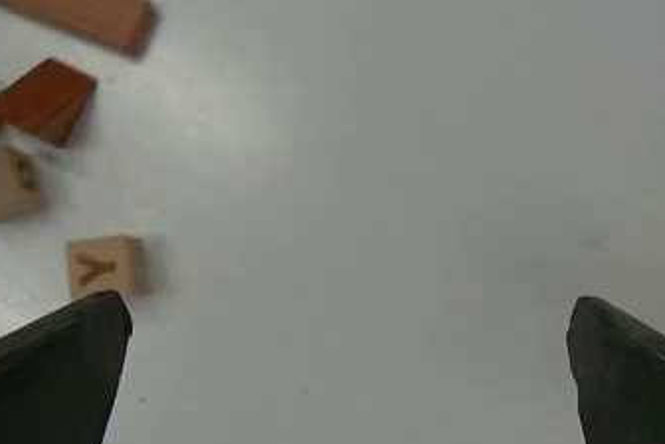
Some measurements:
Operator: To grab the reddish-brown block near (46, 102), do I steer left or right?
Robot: Left, judging by the image.
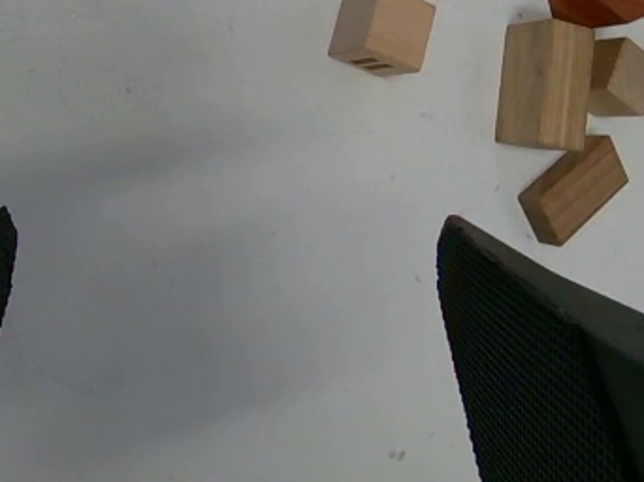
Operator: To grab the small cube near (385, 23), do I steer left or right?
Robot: Right, judging by the image.
